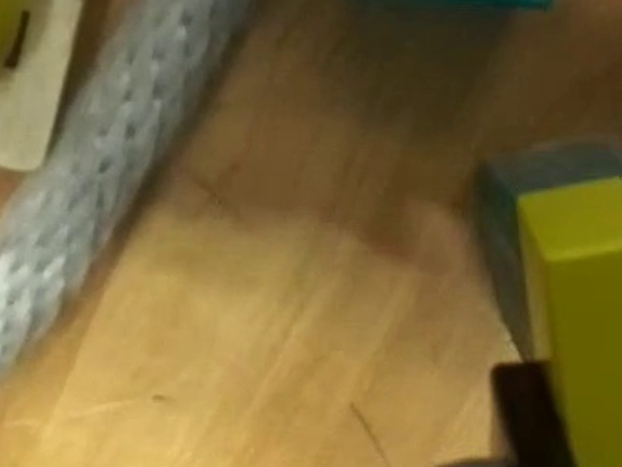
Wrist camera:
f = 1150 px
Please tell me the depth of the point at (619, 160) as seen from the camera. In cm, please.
20.2 cm.

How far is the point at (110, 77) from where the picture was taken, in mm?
202 mm.

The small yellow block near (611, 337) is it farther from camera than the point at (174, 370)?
Nope.

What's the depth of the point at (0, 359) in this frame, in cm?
21.7 cm.

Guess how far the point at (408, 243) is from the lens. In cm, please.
22.6 cm.

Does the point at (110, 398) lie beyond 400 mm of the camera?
Nope.

